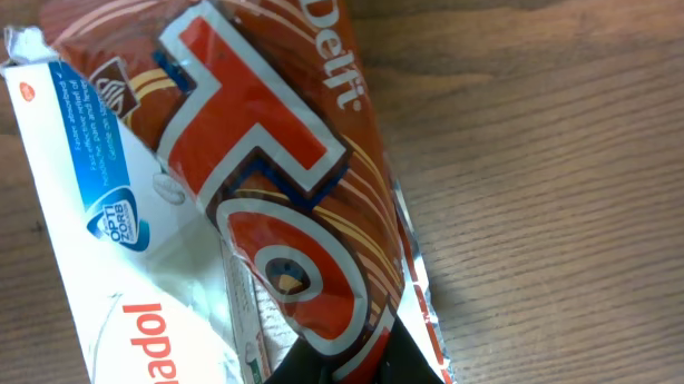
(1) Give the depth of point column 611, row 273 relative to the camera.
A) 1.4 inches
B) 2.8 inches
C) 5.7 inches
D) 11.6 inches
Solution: C) 5.7 inches
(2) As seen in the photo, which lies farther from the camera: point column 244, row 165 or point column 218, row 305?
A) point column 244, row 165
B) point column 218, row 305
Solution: B) point column 218, row 305
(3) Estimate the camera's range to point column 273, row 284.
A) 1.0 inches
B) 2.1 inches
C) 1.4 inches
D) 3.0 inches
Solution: D) 3.0 inches
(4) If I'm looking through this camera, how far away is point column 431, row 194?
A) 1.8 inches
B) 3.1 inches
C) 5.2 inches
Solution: C) 5.2 inches
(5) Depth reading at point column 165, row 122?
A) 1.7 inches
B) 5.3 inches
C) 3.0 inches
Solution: C) 3.0 inches
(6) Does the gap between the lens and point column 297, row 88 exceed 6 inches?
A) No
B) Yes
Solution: A) No
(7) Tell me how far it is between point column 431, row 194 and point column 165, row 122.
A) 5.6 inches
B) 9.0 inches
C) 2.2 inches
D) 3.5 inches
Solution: D) 3.5 inches
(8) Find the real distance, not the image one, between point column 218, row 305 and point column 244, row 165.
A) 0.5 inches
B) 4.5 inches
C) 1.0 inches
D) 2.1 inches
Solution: D) 2.1 inches
